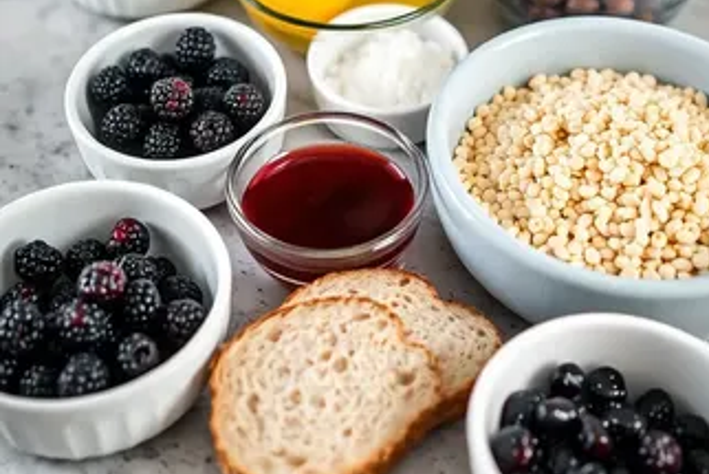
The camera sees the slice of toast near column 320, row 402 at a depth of 29.1 inches.
